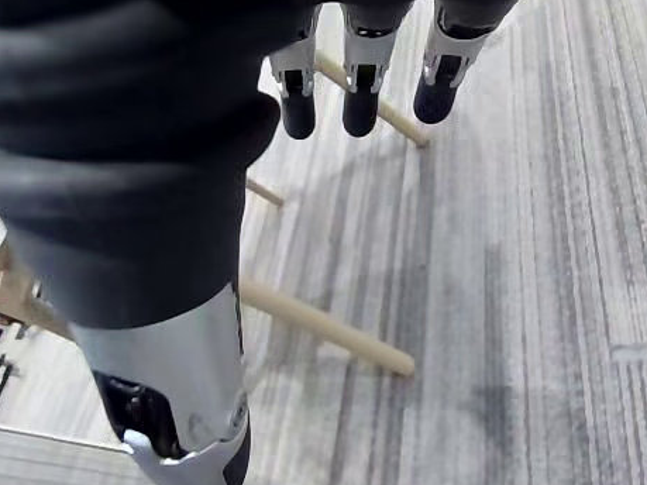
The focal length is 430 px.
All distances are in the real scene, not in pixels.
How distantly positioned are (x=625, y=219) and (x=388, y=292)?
0.971 feet

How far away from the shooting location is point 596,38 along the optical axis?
0.509 metres

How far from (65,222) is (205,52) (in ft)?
0.085

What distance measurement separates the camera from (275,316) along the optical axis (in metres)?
0.457

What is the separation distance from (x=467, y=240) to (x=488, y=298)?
0.282ft

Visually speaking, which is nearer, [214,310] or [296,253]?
[214,310]

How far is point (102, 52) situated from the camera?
41 mm

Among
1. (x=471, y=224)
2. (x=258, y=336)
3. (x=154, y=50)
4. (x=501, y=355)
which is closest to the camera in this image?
(x=154, y=50)

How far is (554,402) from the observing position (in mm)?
386

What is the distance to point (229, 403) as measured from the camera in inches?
3.10

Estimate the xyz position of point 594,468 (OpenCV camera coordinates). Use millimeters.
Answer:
(210, 176, 345)

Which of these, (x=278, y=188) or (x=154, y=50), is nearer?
(x=154, y=50)

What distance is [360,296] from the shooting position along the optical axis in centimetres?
65.2

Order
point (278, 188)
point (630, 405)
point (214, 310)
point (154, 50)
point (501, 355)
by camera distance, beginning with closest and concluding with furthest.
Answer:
point (154, 50) → point (214, 310) → point (630, 405) → point (501, 355) → point (278, 188)

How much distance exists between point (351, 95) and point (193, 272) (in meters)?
0.128

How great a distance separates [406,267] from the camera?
603 mm

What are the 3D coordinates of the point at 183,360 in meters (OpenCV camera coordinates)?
(-0.022, 0.018, 0.067)

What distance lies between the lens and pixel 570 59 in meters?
0.530

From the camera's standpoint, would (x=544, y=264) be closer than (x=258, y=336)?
Yes

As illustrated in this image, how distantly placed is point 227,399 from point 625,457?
37.6 cm

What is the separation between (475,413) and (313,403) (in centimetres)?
26.8

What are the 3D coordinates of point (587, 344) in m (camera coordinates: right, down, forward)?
(0.230, 0.089, 0.384)

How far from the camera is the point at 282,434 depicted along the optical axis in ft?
2.175
